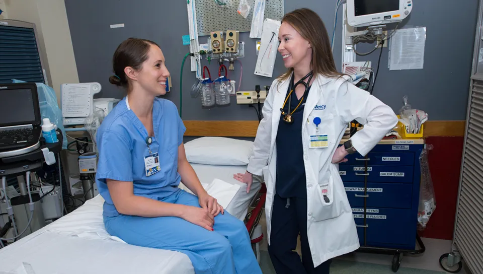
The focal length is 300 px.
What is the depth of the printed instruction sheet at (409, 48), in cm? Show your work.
Edge pixels: (406, 28), (406, 69)
Physical size ≈ 30.7 cm
Apparent size = 69 - 28 = 41 px
Depth = focal length * physical size / apparent size = 300 * 30.7 / 41 = 224.6 cm
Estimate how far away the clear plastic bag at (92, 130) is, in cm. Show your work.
Edge pixels: (103, 110), (93, 151)
Physical size ≈ 37.7 cm
Apparent size = sqrt((103 - 93)^2 + (151 - 110)^2) = 42 px
Depth = focal length * physical size / apparent size = 300 * 37.7 / 42 = 269.3 cm
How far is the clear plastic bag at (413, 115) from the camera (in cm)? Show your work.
Edge pixels: (402, 98), (427, 119)
Physical size ≈ 21.4 cm
Apparent size = sqrt((427 - 402)^2 + (119 - 98)^2) = 33 px
Depth = focal length * physical size / apparent size = 300 * 21.4 / 33 = 194.5 cm
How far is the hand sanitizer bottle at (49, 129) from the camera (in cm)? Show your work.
Edge pixels: (46, 117), (51, 143)
Physical size ≈ 16.6 cm
Apparent size = sqrt((51 - 46)^2 + (143 - 117)^2) = 26 px
Depth = focal length * physical size / apparent size = 300 * 16.6 / 26 = 191.5 cm
